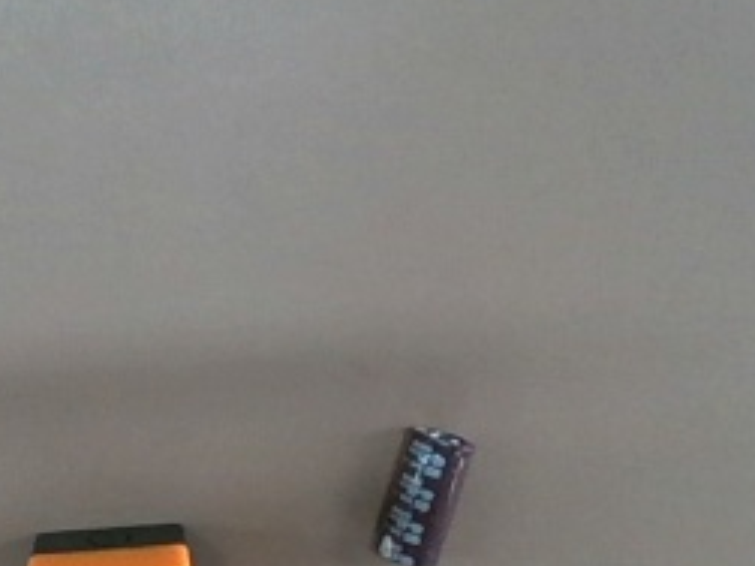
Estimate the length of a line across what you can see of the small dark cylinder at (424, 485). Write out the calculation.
Real size ≈ 6.5 cm
Edge pixels: (400, 563), (442, 431)
Size in the image = sqrt((442 - 400)^2 + (563 - 431)^2) = 139 px
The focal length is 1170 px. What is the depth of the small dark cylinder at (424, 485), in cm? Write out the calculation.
Depth = focal length * real size / size in the image = 1170 * 6.5 / 139 = 54.7 cm
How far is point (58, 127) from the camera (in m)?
0.52
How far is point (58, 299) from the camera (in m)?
0.53
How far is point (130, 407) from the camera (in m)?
0.55
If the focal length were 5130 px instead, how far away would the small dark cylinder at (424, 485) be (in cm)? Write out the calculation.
Depth = focal length * real size / size in the image = 5130 * 6.5 / 139 = 239.9 cm
